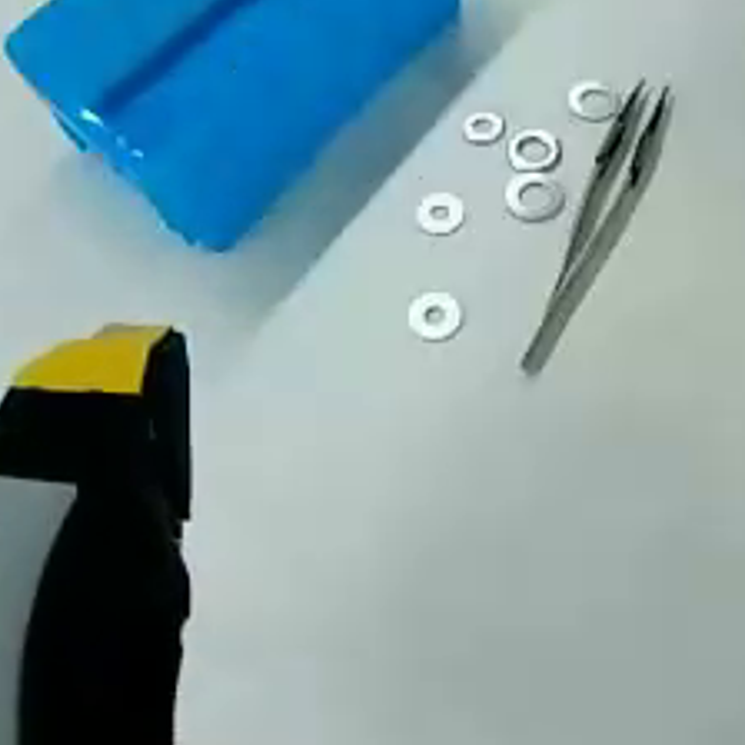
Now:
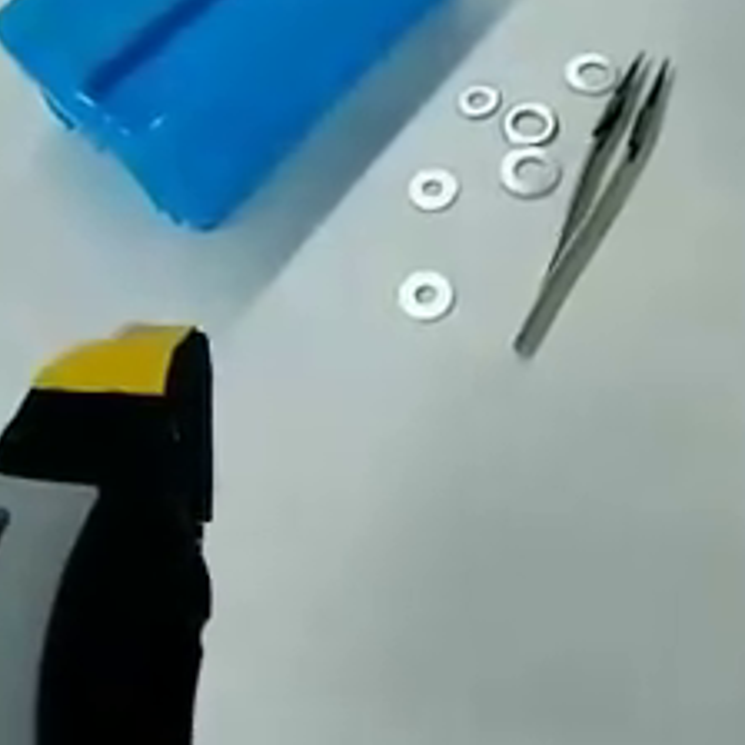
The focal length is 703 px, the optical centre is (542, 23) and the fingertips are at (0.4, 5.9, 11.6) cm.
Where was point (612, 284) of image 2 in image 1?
[617, 307]
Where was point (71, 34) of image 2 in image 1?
[82, 56]
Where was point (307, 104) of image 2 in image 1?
[314, 129]
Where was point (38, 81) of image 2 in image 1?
[49, 101]
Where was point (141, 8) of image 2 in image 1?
[150, 31]
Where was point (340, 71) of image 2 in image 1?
[346, 97]
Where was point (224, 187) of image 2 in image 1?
[235, 209]
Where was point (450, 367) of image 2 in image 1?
[459, 384]
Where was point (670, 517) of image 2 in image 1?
[674, 528]
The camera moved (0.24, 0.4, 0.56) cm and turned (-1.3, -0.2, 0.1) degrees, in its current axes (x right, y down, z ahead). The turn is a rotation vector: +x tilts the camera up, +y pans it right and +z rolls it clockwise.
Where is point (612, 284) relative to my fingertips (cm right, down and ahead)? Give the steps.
Same point in image 1: (617, 307)
Lens distortion: too large to triangulate
Depth ≈ 19.4 cm
Right of the camera ≈ 2.0 cm
Down from the camera ≈ 7.6 cm
From the fingertips = (right, down, depth) - fingertips = (2.0, 7.6, 19.4) - (0.4, 5.9, 11.6) = (1.6, 1.7, 7.8) cm
Would closing now pinch that exact spot? no
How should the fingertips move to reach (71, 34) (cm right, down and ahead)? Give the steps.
Same point in image 1: (82, 56)
Lens distortion: too large to triangulate
Depth ≈ 24.3 cm
Right of the camera ≈ -19.4 cm
Down from the camera ≈ 0.5 cm
From the fingertips = (right, down, depth) - fingertips = (-19.4, 0.5, 24.3) - (0.4, 5.9, 11.6) = (-19.8, -5.4, 12.7) cm
Would closing now pinch that exact spot? no
